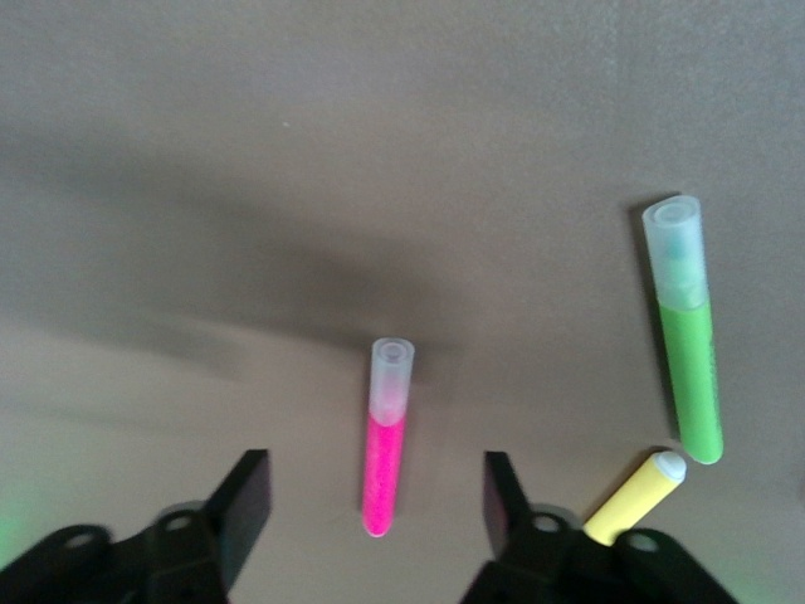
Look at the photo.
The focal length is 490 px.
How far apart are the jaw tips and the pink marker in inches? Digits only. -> 2.3
